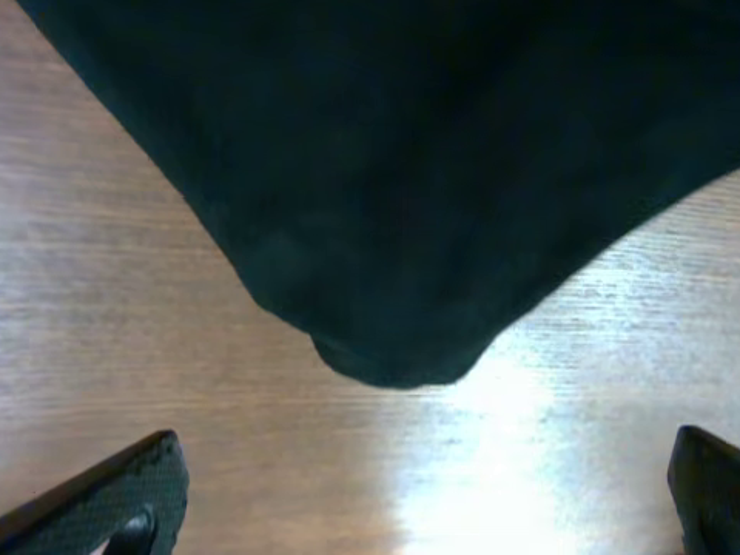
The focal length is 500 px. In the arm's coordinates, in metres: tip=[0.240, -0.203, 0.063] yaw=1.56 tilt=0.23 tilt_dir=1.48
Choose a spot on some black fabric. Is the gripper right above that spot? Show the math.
Black fabric: pixel (415, 148)
Spot straight below the gripper: (377, 286)
Offset right in the image: about 0.013 m
Offset up in the image: about 0.041 m
Image right, in the arm's axes = (cos(yaw), sin(yaw)) = (cos(1.56), sin(1.56)) = (0.011, 1.000)
Image up, in the arm's axes = (-sin(yaw), cos(yaw)) = (-1.000, 0.011)
Move = offset right * image right + offset up * image up = 0.013 * (0.011, 1.000) + 0.041 * (-1.000, 0.011) = (-0.041, 0.013) m
New position = tip + move = (0.240, -0.203) + (-0.041, 0.013) = (0.199, -0.190) m
Distance to move = sqrt((-0.041)^2 + 0.013^2) = 0.043 m
Lined up (within 0.02 m)? 0.043 >= 0.02, so no
